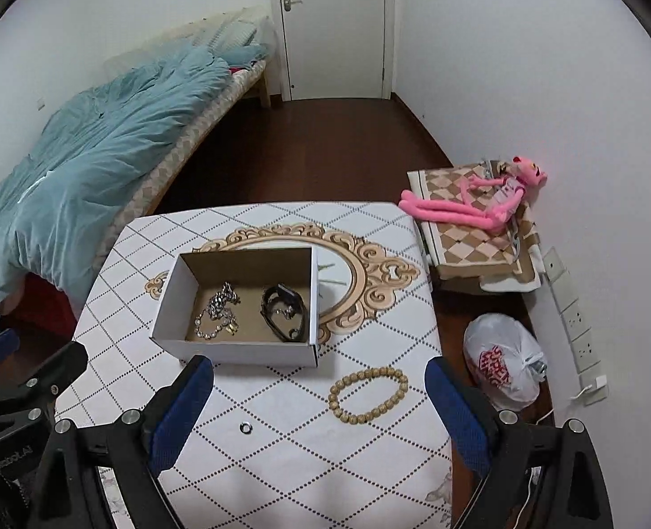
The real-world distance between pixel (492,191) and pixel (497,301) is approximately 37 centimeters.
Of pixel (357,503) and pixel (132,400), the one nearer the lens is pixel (357,503).
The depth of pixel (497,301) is 81 centimeters.
